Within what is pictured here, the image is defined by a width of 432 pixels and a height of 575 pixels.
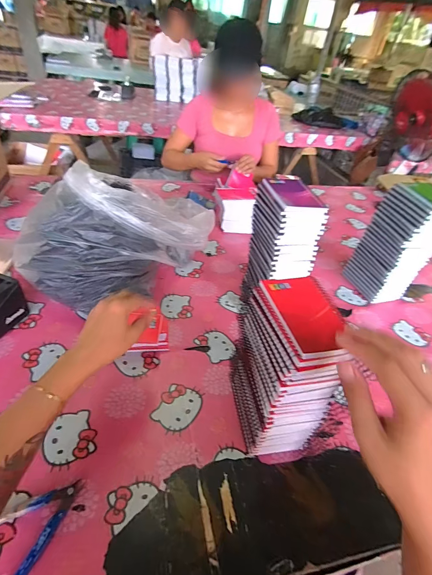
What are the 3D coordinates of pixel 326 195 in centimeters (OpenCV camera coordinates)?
(51.1, -42.4, 144.0)

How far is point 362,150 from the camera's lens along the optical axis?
2.43 meters

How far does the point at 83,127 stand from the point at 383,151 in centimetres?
207.9

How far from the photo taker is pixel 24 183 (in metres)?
1.16

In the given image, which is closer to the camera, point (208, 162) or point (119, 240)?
point (119, 240)

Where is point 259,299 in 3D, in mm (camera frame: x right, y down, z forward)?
(58, 16, 415)

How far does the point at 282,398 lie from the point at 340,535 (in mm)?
218

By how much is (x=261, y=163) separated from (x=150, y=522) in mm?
1339

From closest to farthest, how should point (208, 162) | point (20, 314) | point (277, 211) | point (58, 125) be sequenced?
1. point (277, 211)
2. point (20, 314)
3. point (208, 162)
4. point (58, 125)

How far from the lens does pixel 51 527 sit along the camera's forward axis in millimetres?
390

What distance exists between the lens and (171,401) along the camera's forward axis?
0.55m

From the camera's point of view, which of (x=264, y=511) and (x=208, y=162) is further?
(x=208, y=162)

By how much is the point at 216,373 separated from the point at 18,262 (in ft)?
1.59

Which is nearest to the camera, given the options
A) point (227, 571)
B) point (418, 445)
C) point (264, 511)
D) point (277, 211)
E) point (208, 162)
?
point (418, 445)

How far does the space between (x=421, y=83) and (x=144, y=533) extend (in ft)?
7.24

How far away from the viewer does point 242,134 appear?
1273 mm

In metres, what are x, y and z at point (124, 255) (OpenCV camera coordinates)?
(-0.195, -0.069, 0.670)

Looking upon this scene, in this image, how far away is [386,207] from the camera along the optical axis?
0.74m

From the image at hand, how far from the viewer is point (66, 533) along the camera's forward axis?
394 millimetres

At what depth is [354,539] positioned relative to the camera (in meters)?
0.42

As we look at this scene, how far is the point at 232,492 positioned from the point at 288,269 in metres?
0.39

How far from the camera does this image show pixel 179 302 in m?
0.74
